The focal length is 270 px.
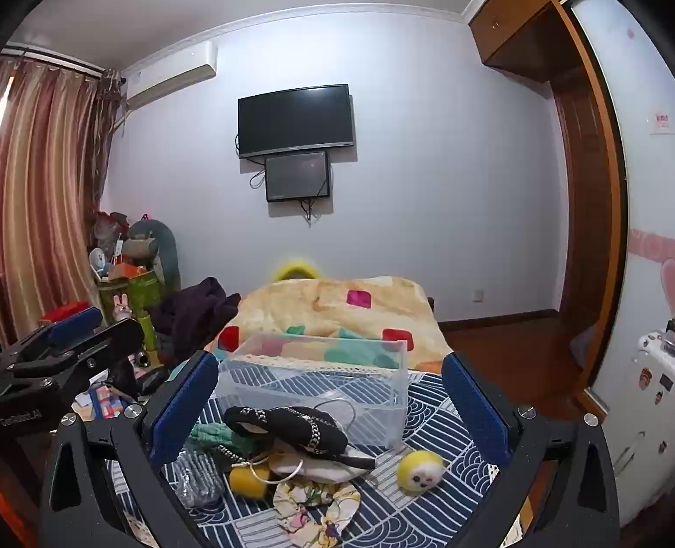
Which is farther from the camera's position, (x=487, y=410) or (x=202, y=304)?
(x=202, y=304)

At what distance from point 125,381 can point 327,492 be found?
2.494ft

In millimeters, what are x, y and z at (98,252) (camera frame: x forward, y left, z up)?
(1404, 1779, 182)

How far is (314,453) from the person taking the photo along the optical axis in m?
0.202

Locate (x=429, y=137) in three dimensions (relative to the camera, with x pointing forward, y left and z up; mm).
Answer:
(1511, -606, 890)

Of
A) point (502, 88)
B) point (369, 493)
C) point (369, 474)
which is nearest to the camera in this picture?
point (369, 493)

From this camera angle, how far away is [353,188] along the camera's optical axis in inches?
63.33

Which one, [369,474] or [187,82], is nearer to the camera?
[369,474]

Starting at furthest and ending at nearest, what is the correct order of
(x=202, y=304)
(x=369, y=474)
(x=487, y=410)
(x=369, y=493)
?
(x=202, y=304)
(x=369, y=474)
(x=369, y=493)
(x=487, y=410)

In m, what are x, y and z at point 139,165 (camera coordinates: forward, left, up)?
(1.558, 1.549, 0.879)

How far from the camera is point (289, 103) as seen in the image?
1415 millimetres

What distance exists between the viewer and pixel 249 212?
5.423ft

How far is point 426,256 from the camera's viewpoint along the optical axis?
1702 millimetres

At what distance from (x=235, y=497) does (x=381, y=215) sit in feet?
5.309

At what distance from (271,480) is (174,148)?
2.085 m

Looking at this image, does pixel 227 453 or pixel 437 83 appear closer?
pixel 227 453

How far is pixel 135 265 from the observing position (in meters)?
1.536

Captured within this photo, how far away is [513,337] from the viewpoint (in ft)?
5.223

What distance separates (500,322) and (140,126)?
3.296 m

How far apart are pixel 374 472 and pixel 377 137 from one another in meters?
1.694

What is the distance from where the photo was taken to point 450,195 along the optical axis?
1597mm

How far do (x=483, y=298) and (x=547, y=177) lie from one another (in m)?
1.131

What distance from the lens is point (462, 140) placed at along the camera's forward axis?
1502 mm
